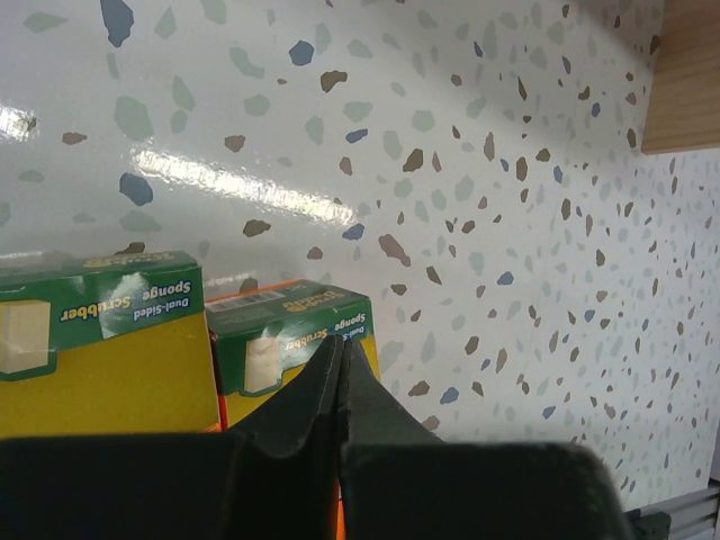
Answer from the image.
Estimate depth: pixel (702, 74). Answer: ~413 mm
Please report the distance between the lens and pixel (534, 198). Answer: ~360 mm
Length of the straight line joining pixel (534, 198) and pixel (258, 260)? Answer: ~239 mm
